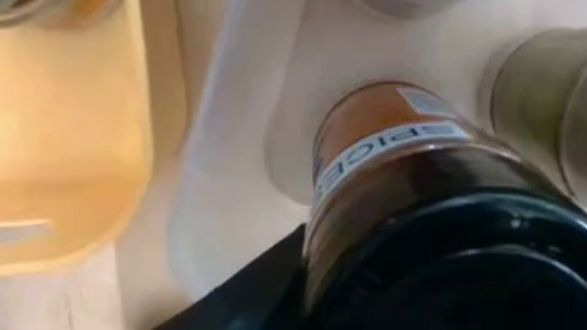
farther from lens, the dark-lidded spice jar @ [459, 309] or point [264, 246] - point [264, 246]
depth of point [498, 273] - 5.9 centimetres
direct distance point [197, 72]–the dark-lidded spice jar @ [459, 309] - 13.2 centimetres
point [197, 72] distance from lens - 17.4 centimetres
point [355, 233] camera depth - 6.6 centimetres
lens-to-point [443, 174] distance - 6.9 centimetres
true distance point [355, 233] to point [264, 82] - 11.4 centimetres
